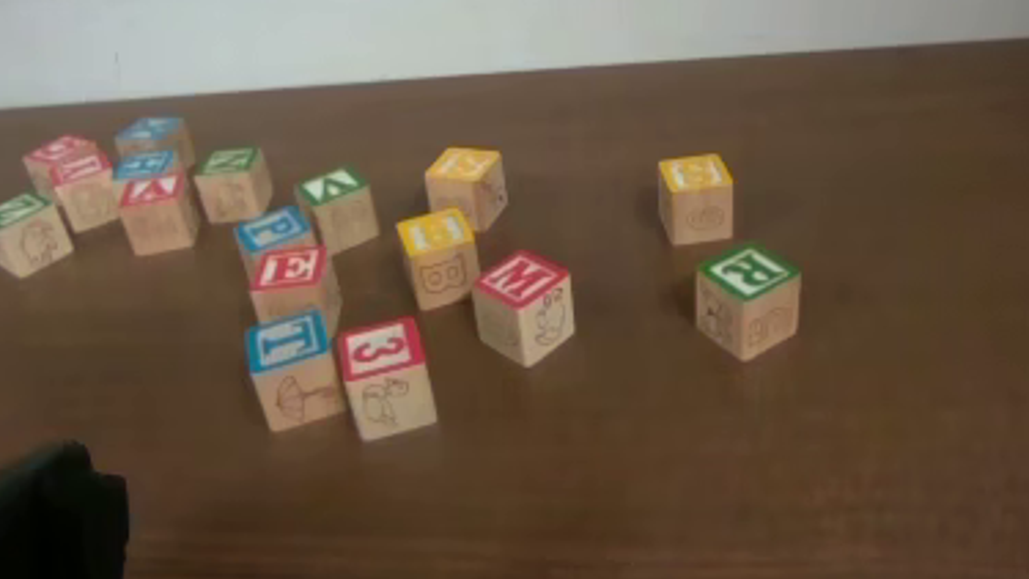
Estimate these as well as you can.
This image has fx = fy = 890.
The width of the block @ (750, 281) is 4 cm.
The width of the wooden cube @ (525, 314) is 4 cm.
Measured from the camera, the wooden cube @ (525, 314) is 35 cm away.
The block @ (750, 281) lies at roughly 35 cm from the camera.
